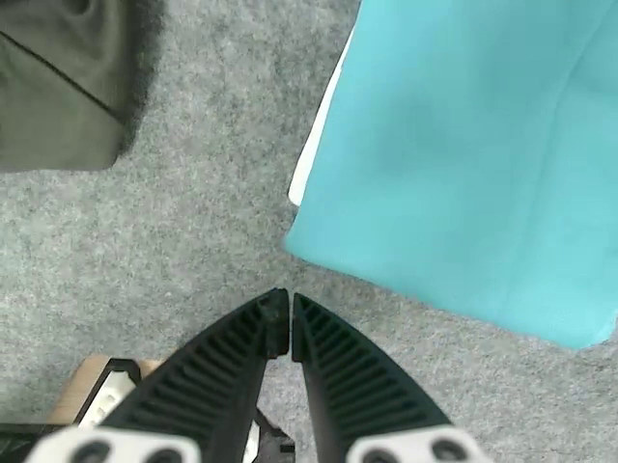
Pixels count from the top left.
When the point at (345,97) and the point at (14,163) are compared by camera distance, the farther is the point at (14,163).
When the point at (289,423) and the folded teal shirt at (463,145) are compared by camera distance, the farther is the point at (289,423).
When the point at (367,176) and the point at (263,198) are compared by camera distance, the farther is the point at (263,198).
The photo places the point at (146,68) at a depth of 20.3 centimeters.
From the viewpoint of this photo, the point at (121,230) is 22.9 centimeters away.
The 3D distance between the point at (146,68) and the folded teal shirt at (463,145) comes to 14.8 centimeters.
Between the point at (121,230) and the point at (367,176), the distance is 13.4 centimeters.
